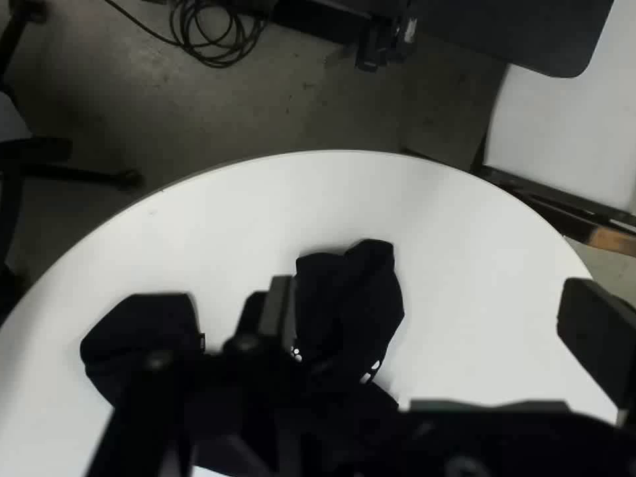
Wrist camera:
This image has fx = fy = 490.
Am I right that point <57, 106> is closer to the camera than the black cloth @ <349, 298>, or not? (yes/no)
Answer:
no
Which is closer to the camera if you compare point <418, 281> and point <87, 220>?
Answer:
point <418, 281>
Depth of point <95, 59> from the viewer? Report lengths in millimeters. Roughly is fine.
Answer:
1322 millimeters
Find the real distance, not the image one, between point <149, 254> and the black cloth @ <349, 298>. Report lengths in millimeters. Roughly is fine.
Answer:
246 millimeters
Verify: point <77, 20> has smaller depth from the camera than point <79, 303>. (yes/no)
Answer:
no
